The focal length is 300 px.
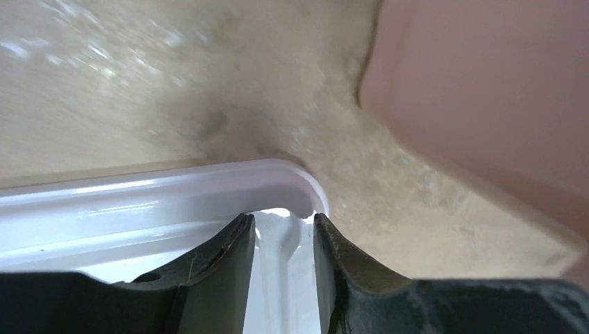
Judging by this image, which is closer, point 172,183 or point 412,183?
point 172,183

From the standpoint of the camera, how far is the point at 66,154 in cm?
12.6

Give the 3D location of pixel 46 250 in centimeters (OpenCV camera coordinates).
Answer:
(-11.3, 3.6, 13.2)

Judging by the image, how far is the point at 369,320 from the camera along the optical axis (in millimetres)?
50

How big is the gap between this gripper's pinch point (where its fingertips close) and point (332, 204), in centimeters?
4.1

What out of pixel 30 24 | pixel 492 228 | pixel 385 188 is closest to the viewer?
pixel 30 24

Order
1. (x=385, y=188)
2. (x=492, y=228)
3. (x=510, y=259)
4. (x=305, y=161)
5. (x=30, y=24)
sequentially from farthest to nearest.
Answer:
(x=510, y=259) > (x=492, y=228) > (x=385, y=188) > (x=305, y=161) > (x=30, y=24)

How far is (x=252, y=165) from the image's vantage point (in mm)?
152

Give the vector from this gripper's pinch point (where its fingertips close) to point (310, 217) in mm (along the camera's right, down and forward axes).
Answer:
(14, 1, 17)

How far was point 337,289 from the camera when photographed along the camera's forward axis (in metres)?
0.067

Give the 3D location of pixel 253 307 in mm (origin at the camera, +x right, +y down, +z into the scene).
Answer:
(-29, 86, 186)

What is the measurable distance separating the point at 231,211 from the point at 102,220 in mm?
57

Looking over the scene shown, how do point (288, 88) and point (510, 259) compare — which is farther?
point (510, 259)

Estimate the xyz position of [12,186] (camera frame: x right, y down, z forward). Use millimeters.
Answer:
(-120, 7, 124)

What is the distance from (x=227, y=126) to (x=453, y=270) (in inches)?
8.37

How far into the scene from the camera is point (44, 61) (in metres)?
0.112

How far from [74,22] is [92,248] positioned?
0.097 meters

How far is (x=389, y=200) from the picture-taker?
192 millimetres

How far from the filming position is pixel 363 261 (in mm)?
85

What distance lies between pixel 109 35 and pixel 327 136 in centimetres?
10.7

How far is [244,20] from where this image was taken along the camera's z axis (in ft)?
0.421

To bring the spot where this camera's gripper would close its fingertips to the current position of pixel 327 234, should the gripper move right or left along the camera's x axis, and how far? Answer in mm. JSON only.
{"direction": "right", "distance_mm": 18}

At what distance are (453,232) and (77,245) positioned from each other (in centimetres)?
23.6

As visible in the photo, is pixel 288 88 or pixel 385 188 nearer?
pixel 288 88

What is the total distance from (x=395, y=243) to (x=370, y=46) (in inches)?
5.15

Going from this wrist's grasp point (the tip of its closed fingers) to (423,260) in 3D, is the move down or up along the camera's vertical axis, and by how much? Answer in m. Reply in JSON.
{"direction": "down", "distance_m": 0.043}

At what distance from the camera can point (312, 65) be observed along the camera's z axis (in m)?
0.145
